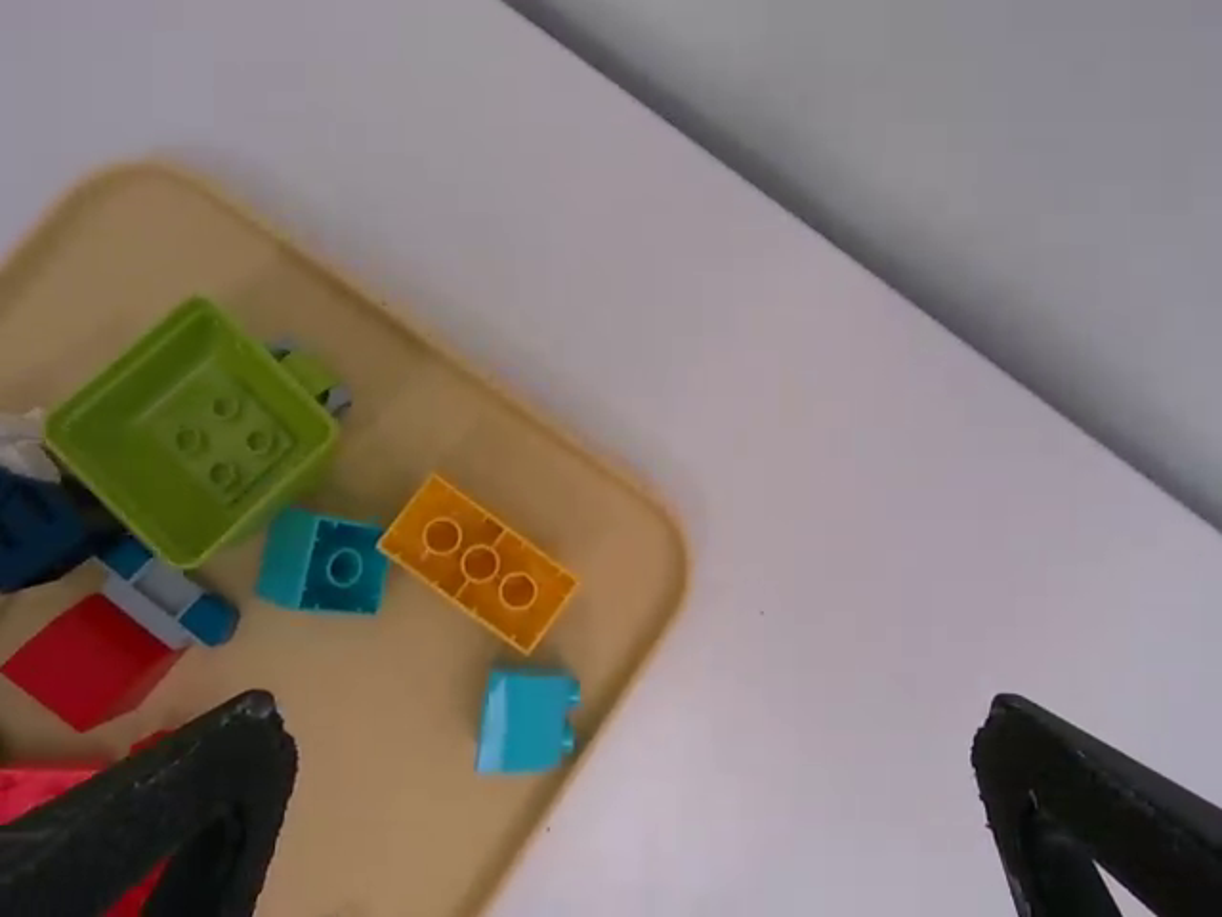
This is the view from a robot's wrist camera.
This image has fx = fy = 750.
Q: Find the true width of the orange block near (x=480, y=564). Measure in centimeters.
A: 3 centimeters
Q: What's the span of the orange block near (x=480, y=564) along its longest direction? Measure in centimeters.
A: 7 centimeters
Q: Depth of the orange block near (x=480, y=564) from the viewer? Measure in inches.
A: 10 inches
